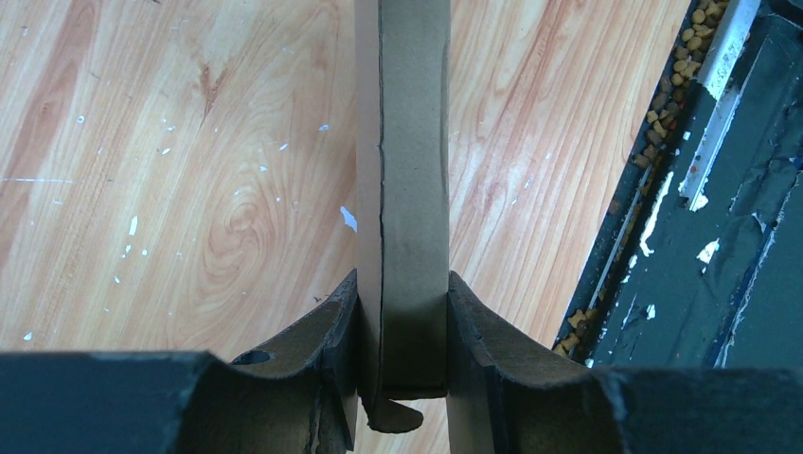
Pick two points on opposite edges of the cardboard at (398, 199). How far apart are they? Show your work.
Physical size ≈ 2.6 cm
Opposite edges: (358, 199), (447, 199)
Size in the image = 447 − 358 = 89 px
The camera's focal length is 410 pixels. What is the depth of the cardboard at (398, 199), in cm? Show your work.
Distance from the camera = focal length × physical size ÷ size in the image = 410 × 2.6 ÷ 89 = 12.0 cm
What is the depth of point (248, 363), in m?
0.07
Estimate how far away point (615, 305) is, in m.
0.21
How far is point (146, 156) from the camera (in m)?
0.19
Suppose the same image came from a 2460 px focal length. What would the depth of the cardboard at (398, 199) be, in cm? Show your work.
Distance from the camera = focal length × physical size ÷ size in the image = 2460 × 2.6 ÷ 89 = 71.9 cm
